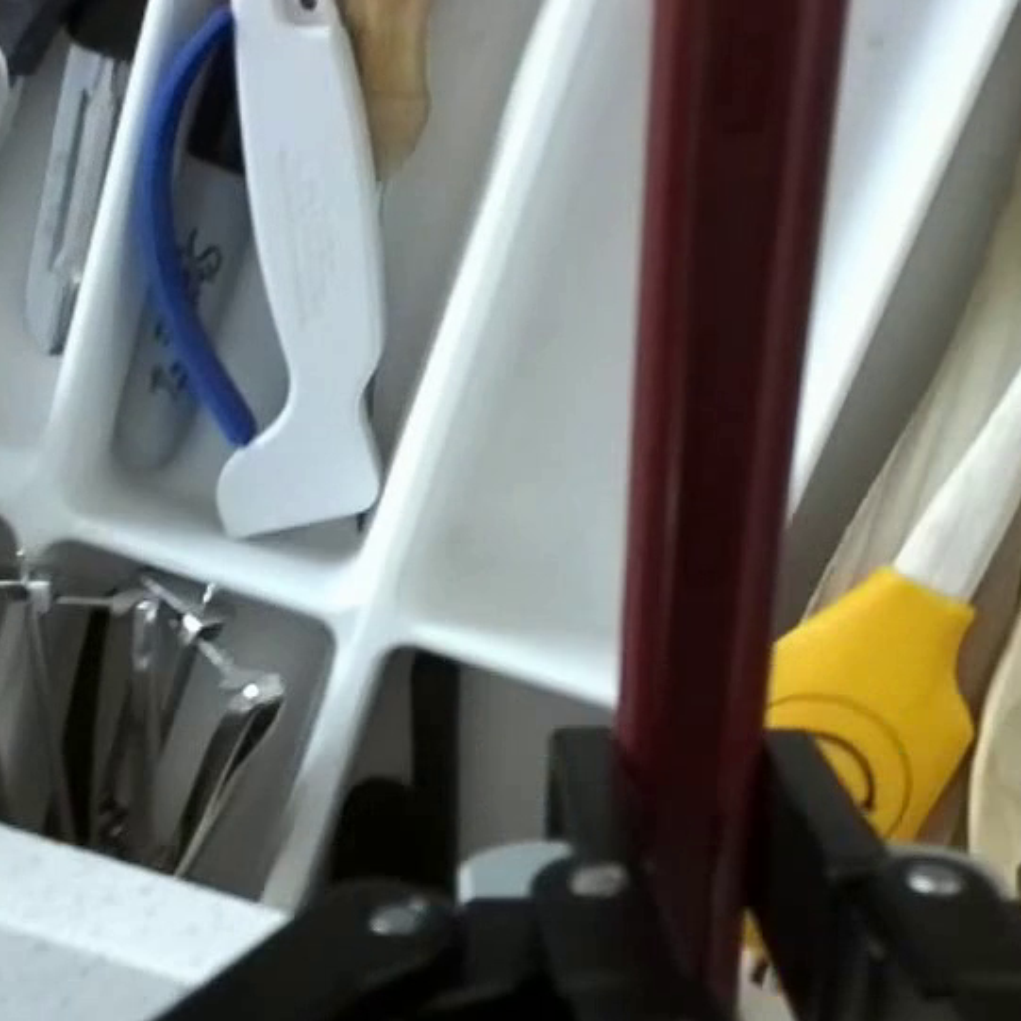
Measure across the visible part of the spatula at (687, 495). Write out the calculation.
Physical size ~ 1.6 cm
Edges: (628, 492), (786, 500)
Apparent size = sqrt((786 - 628)**2 + (500 - 492)**2) = 158 px
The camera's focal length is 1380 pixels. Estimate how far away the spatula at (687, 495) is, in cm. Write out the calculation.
Distance from the camera = focal length * physical size / apparent size = 1380 * 1.6 / 158 = 14.0 cm
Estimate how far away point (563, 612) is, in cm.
39.2
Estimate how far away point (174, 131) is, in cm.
35.0
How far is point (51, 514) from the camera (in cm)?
37.5
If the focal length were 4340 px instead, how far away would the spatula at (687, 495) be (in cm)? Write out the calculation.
Distance from the camera = focal length * physical size / apparent size = 4340 * 1.6 / 158 = 43.9 cm
